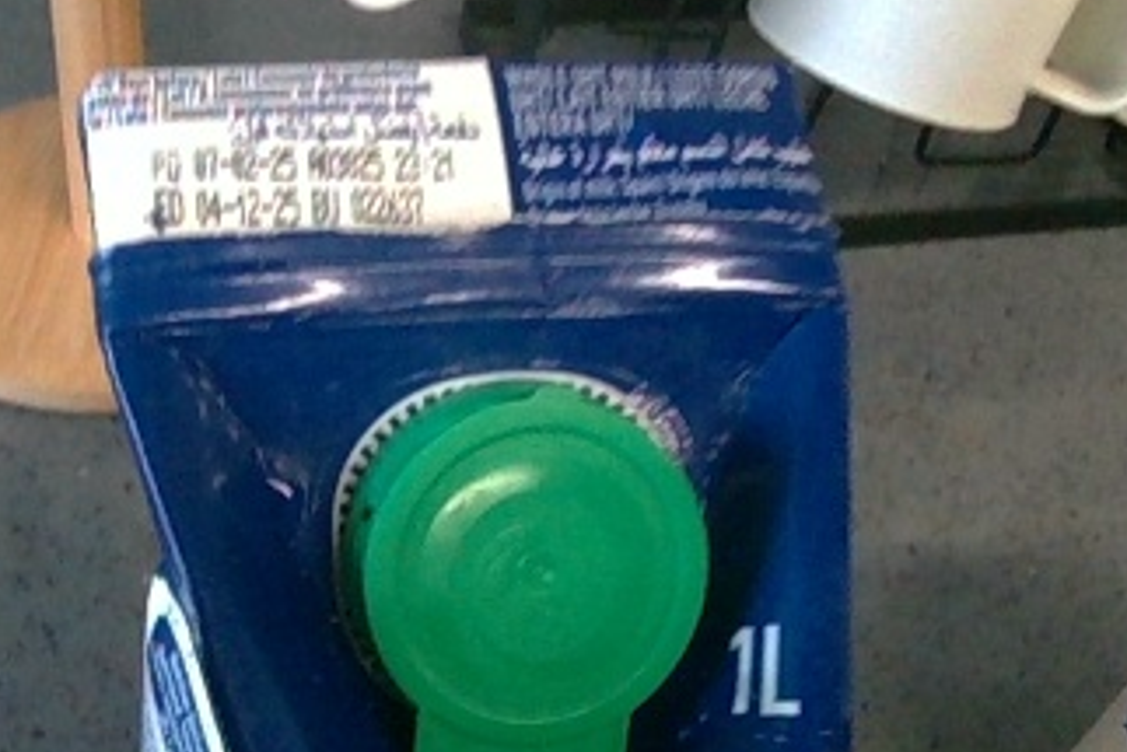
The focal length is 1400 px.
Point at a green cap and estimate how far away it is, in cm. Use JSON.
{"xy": [523, 575], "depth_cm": 11.1}
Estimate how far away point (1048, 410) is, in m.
0.399
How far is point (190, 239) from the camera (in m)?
0.115
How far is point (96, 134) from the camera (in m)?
0.122
